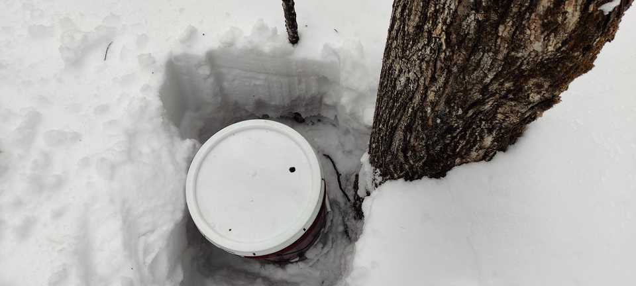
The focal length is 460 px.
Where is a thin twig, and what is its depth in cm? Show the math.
Pixel: (338, 177)
Endpoints: (326, 154), (349, 202)
Span in pixels = √((349 - 326)² + (202 - 154)²) = 53 px
True span ≈ 14.6 cm
Distance = focal length × true span / span in pixels = 460 × 14.6 / 53 = 126.7 cm
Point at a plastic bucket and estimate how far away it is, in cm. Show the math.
Pixel: (257, 191)
Endpoints: (209, 138), (307, 247)
Span in pixels = √((307 - 209)² + (247 - 138)²) = 147 px
True span ≈ 31.3 cm
Distance = focal length × true span / span in pixels = 460 × 31.3 / 147 = 97.9 cm
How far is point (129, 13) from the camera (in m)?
1.128
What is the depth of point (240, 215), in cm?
95.6
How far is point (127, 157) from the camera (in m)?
0.982
